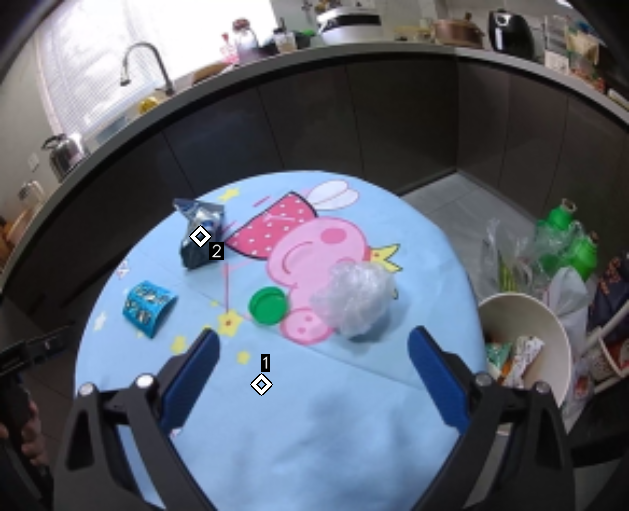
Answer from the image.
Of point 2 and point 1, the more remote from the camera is point 2.
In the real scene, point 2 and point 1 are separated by 18 cm, point to point.
